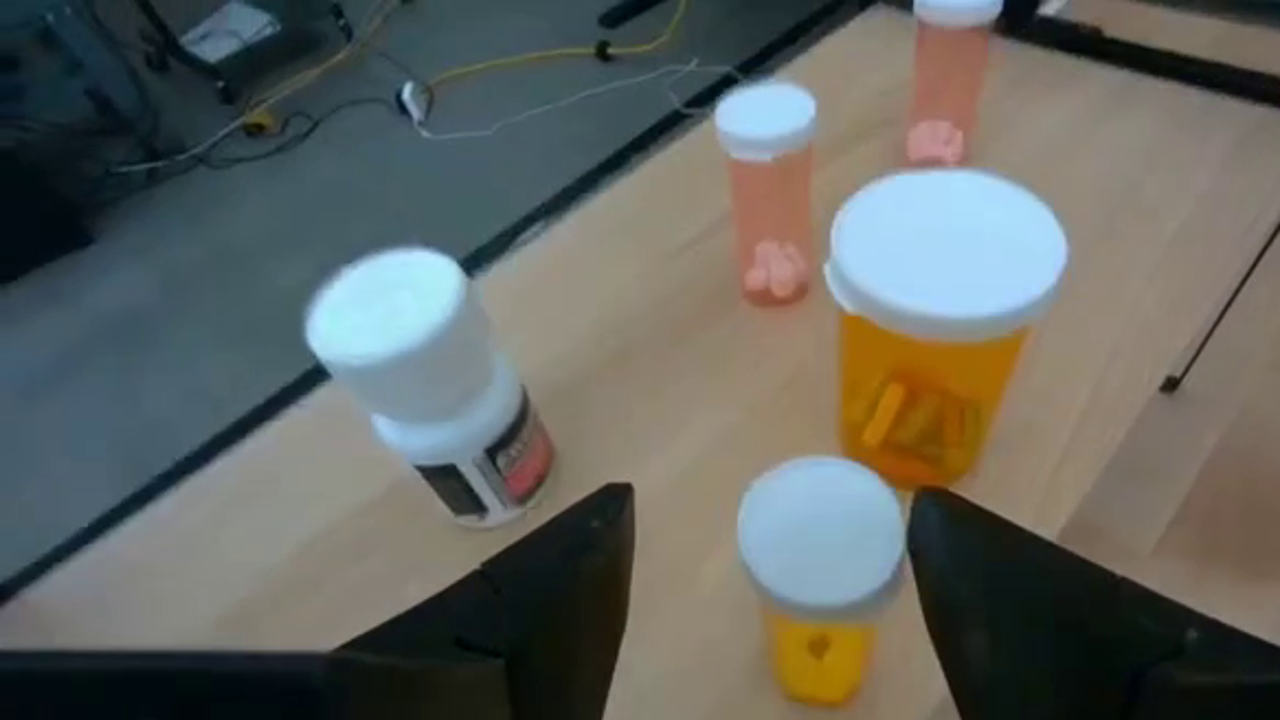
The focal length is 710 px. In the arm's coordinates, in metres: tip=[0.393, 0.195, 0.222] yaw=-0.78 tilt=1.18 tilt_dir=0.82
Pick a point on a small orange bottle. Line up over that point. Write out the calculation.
Small orange bottle: pixel (822, 578)
Going straight down, the gripper lands at: (774, 531)
Gap right in the image ≈ 0.006 m
Gap up in the image ≈ -0.008 m
Image right, in the arm's axes = (cos(yaw), sin(yaw)) = (cos(-0.78), sin(-0.78)) = (0.711, -0.703)
Image up, in the arm's axes = (-sin(yaw), cos(yaw)) = (0.703, 0.711)
Move = gap right · image right + gap up · image up = 0.006 · (0.711, -0.703) + (-0.008) · (0.703, 0.711) = (-0.001, -0.010) m
Target = tip + move = (0.393, 0.195) + (-0.001, -0.010) = (0.392, 0.185) m
Length of the move = √((-0.001)² + (-0.010)²) = 0.010 m
Lined up to begin with (within 0.02 m)? 0.010 < 0.02, so yes
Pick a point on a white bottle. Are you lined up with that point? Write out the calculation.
White bottle: pixel (431, 376)
Going straight down, the gripper lands at: (774, 531)
Gap right in the image ≈ -0.066 m
Gap up in the image ≈ 0.043 m
Image right, in the arm's axes = (cos(yaw), sin(yaw)) = (cos(-0.78), sin(-0.78)) = (0.711, -0.703)
Image up, in the arm's axes = (-sin(yaw), cos(yaw)) = (0.703, 0.711)
Move = gap right · image right + gap up · image up = -0.066 · (0.711, -0.703) + 0.043 · (0.703, 0.711) = (-0.017, 0.077) m
Target = tip + move = (0.393, 0.195) + (-0.017, 0.077) = (0.376, 0.272) m
Length of the move = √((-0.017)² + 0.077²) = 0.079 m
Lined up (within 0.02 m)? 0.079 ≥ 0.02, so no
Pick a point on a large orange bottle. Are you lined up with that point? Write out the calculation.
Large orange bottle: pixel (940, 319)
Going straight down, the gripper lands at: (774, 531)
Gap right in the image ≈ 0.033 m
Gap up in the image ≈ 0.039 m
Image right, in the arm's axes = (cos(yaw), sin(yaw)) = (cos(-0.78), sin(-0.78)) = (0.711, -0.703)
Image up, in the arm's axes = (-sin(yaw), cos(yaw)) = (0.703, 0.711)
Move = gap right · image right + gap up · image up = 0.033 · (0.711, -0.703) + 0.039 · (0.703, 0.711) = (0.051, 0.005) m
Target = tip + move = (0.393, 0.195) + (0.051, 0.005) = (0.444, 0.200) m
Length of the move = √(0.051² + 0.005²) = 0.051 m
Lined up (within 0.02 m)? 0.051 ≥ 0.02, so no
